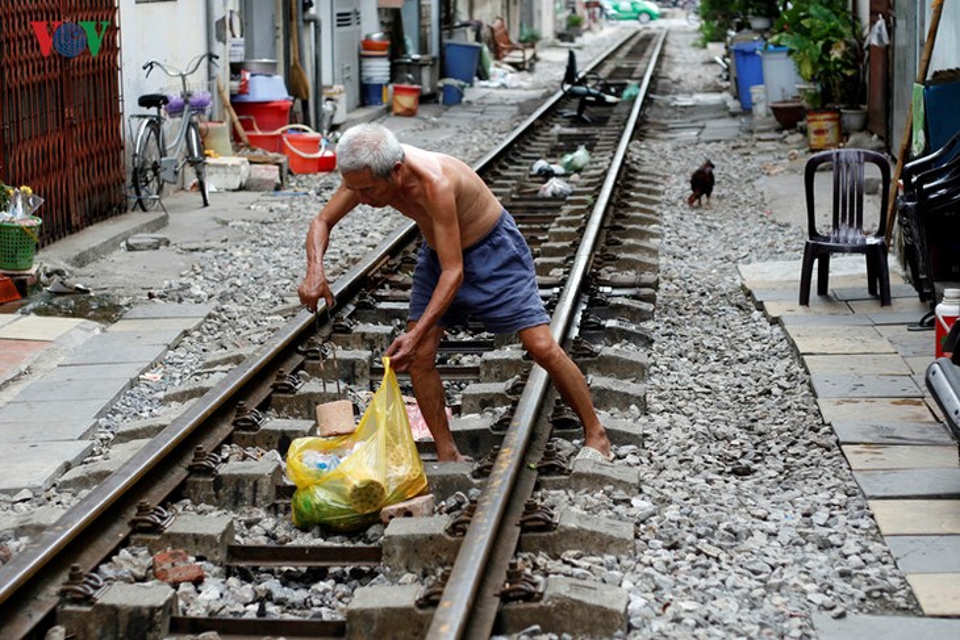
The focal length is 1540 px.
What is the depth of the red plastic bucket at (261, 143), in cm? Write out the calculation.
Edges: (248, 140), (281, 142)
Physical span ≈ 39.2 cm
Apparent span = √((281 − 248)² + (142 − 140)²) = 33 px
Depth = focal length × physical span ÷ apparent span = 1540 × 39.2 ÷ 33 = 1829.3 cm
